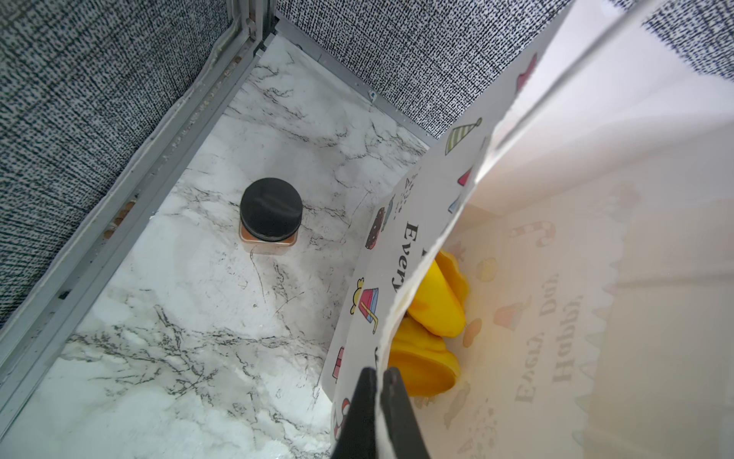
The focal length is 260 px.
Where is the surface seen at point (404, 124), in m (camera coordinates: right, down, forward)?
(0.050, -0.155, 0.395)

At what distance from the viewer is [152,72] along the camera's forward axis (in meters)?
0.27

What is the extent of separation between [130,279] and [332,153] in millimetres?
232

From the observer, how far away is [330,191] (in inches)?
12.41

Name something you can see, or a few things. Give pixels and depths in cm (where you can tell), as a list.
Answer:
- black-lidded spice jar (270, 214): 18.3 cm
- bag (595, 278)

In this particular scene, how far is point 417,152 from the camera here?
38.3cm

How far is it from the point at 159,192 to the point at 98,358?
0.466 ft

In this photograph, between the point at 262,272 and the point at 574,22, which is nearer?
the point at 574,22

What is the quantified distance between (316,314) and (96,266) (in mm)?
204

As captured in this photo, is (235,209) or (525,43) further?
(525,43)

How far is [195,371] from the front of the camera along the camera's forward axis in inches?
9.17

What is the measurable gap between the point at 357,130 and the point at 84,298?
31.5cm

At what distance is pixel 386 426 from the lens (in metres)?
0.07

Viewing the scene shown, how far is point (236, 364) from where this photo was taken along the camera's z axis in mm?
247

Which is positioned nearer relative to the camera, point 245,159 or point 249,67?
point 245,159

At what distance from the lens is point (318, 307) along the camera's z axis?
287 millimetres

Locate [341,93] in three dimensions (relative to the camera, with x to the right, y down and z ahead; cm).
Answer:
(-4.1, -17.5, 34.6)

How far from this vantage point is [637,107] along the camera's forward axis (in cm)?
10.6
